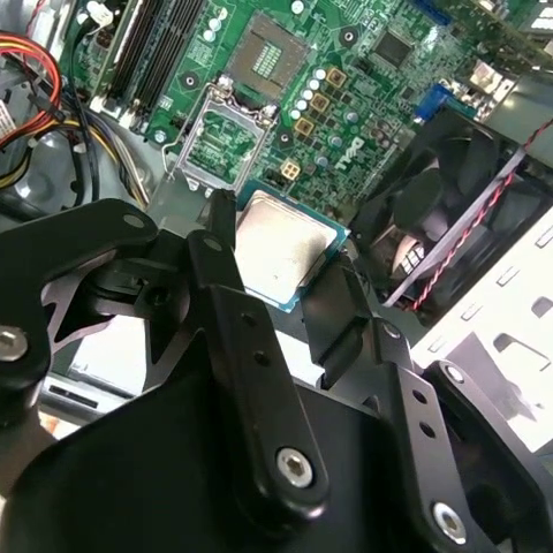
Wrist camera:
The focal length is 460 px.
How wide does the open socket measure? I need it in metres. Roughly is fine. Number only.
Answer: 0.04
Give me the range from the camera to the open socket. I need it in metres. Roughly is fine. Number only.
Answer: 0.29
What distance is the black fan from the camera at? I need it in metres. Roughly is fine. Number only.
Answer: 0.22
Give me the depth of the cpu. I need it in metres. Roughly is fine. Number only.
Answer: 0.15
